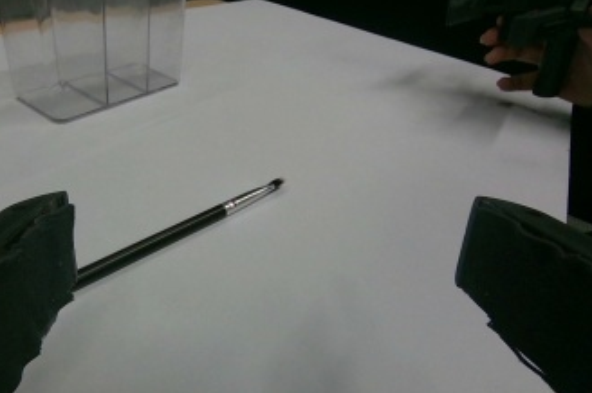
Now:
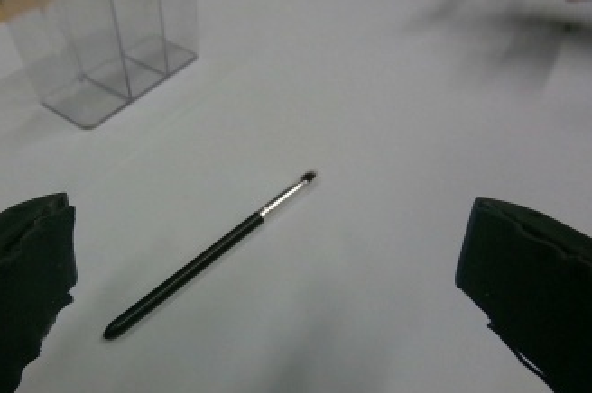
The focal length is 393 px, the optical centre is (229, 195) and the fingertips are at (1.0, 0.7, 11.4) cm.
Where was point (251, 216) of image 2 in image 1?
[214, 207]
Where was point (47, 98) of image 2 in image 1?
[24, 94]
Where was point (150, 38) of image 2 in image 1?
[135, 65]
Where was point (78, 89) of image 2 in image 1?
[57, 91]
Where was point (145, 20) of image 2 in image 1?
[133, 52]
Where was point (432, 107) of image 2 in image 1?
[395, 144]
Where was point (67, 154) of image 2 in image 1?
[34, 141]
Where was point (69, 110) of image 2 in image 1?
[44, 106]
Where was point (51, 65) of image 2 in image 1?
[35, 72]
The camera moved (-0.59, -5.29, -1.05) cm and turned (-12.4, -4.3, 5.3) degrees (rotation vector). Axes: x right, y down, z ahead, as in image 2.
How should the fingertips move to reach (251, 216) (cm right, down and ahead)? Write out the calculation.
Match in image 1: (214, 207)
Lens distortion: small
With the camera's turn undone = (214, 207) rotated by (12.4, 4.3, -5.3) degrees = (241, 121)
Disparity in y = 121 - 216 = -95 px
Pixels from centre = 121 - 195 = -74 px
Depth = (focal length · move down - pixels from centre · move ahead) / disparity = (393 · (-5.29) - (-74) · (-1.05)) / (-95) = (-2078.97 - 77.7) / (-95) = -2156.67 / (-95) = 22.7 cm
Right of the camera = (x - centre x) · depth / focal length = (251 - 229) · 22.7 / 393 = 1.3 cm
Down from the camera = (y - centre y) · depth / focal length = (216 - 195) · 22.7 / 393 = 1.2 cm
Offset = (right, down, depth) - fingertips = (1.3, 1.2, 22.7) - (1.0, 0.7, 11.4) = (0.3, 0.5, 11.3) cm
Between the fingers? no
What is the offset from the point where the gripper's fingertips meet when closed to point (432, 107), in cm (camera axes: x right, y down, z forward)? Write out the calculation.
Match in image 1: (395, 144)
Lens distortion: small
With the camera's turn undone = (395, 144) rotated by (12.4, 4.3, -5.3) degrees = (432, 31)
Disparity in y = 31 - 107 = -76 px
Pixels from centre = 31 - 195 = -164 px
Depth = (focal length · move down - pixels from centre · move ahead) / disparity = (393 · (-5.29) - (-164) · (-1.05)) / (-76) = (-2078.97 - 172.2) / (-76) = -2251.17 / (-76) = 29.6 cm
Right of the camera = (x - centre x) · depth / focal length = (432 - 229) · 29.6 / 393 = 15.3 cm
Down from the camera = (y - centre y) · depth / focal length = (107 - 195) · 29.6 / 393 = -6.6 cm
Offset = (right, down, depth) - fingertips = (15.3, -6.6, 29.6) - (1.0, 0.7, 11.4) = (14.3, -7.3, 18.2) cm
Between the fingers? no
